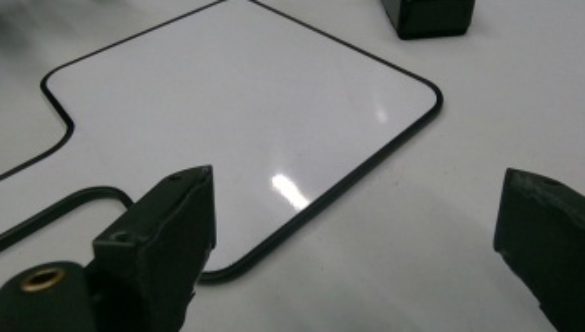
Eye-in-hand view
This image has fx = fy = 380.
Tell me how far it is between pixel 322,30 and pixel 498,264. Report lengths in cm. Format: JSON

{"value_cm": 19.0}

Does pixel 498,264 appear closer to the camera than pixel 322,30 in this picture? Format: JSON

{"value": true}

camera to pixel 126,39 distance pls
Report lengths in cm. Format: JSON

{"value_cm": 27.9}

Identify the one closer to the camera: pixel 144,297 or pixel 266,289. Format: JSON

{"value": "pixel 144,297"}

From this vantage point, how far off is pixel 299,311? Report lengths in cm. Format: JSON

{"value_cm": 13.3}

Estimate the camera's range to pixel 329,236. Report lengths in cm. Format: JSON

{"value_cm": 15.1}

